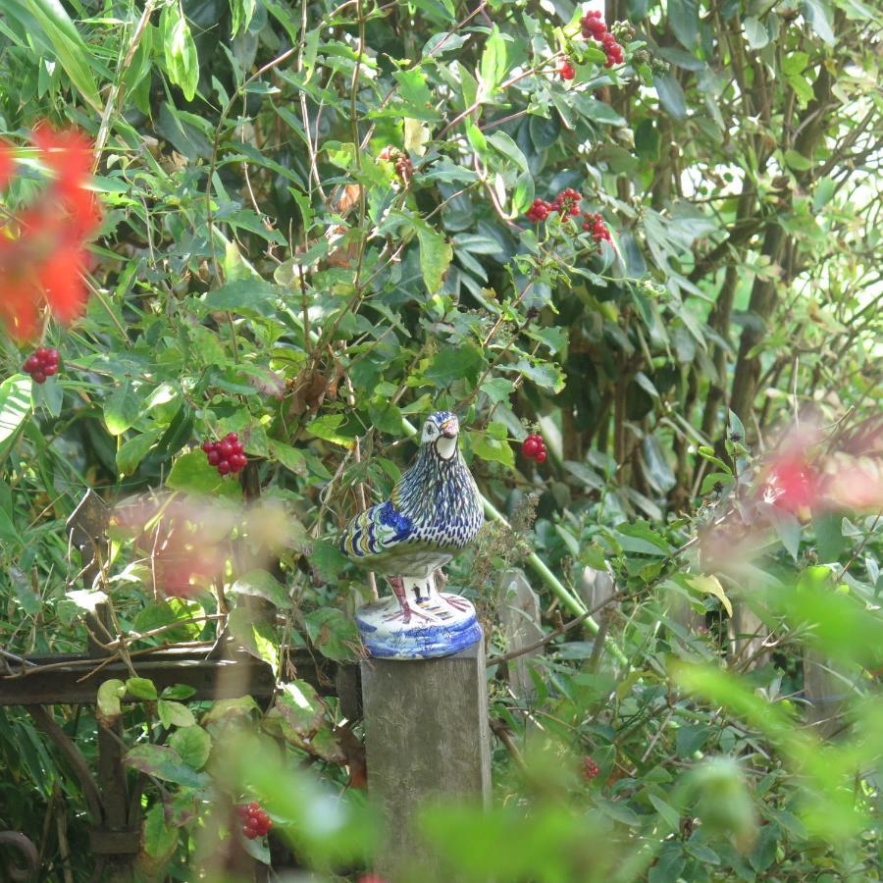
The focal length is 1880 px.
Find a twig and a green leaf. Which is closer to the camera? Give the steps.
Twig: pixel (558, 631), depth ≈ 155.4 cm
Green leaf: pixel (164, 765), depth ≈ 140.7 cm
Depths: 140.7 < 155.4
Answer: green leaf
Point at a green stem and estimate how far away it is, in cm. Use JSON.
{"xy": [547, 574], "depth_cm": 181.2}
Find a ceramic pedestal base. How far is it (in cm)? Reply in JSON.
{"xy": [418, 623], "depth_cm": 144.2}
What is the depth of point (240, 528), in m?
1.463
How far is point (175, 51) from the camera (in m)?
1.325
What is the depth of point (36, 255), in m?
1.008
